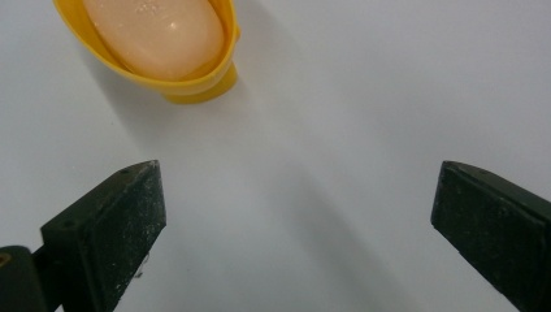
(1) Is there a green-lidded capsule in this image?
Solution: no
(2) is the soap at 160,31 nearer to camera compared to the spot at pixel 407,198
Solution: yes
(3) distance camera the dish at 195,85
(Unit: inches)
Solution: Somewhere near 5.5 inches.
